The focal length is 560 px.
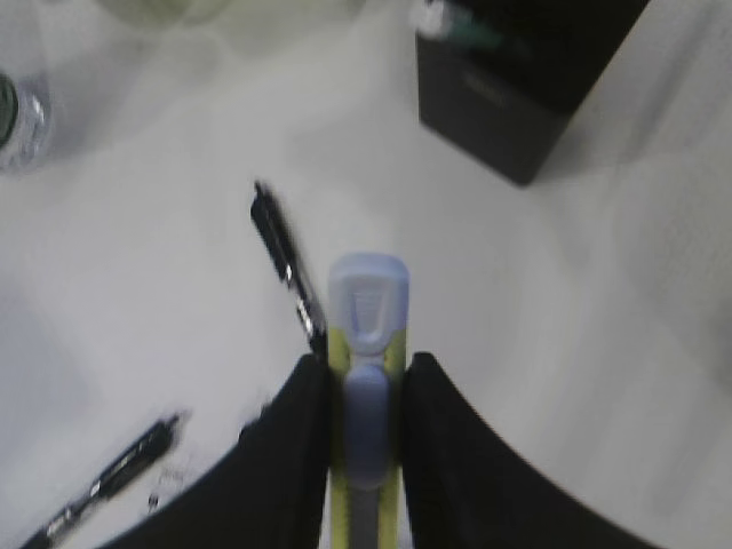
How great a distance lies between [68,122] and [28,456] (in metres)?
0.20

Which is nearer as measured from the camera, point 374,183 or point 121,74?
point 374,183

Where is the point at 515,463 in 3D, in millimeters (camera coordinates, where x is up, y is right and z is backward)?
(-29, 20, -77)

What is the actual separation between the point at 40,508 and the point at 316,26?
0.33 m

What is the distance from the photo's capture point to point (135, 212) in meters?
0.34

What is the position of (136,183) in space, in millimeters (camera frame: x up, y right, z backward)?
(43, -142, -347)

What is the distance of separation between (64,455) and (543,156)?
0.31 metres

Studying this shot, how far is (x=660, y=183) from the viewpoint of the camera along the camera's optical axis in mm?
305

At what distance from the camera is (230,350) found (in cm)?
32.4

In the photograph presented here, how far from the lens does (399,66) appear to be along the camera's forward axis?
0.33 metres

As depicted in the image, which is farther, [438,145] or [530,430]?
[438,145]

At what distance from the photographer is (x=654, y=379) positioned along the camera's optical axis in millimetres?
292

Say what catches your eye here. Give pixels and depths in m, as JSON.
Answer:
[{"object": "knife", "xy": [367, 303], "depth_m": 0.104}, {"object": "pen holder", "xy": [515, 93], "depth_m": 0.220}]

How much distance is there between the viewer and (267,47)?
1.134ft

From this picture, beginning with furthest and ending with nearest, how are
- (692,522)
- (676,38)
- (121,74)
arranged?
(121,74), (676,38), (692,522)

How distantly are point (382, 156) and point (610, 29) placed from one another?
14.2 centimetres

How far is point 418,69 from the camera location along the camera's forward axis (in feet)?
0.85

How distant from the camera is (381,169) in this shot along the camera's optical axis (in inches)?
12.86
